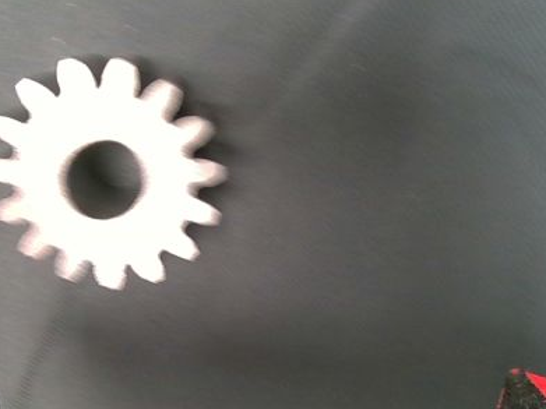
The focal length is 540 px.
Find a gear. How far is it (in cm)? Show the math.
Location: (92, 113)
Edge pixels: (56, 250), (160, 80)
Size in pixels = √((160 − 56)² + (250 − 80)²) = 199 px
Real size ≈ 3.6 cm
Depth = focal length × real size ÷ size in pixels = 540 × 3.6 ÷ 199 = 9.8 cm
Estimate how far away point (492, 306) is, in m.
0.132
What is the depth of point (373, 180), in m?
0.119
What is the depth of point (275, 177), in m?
0.119
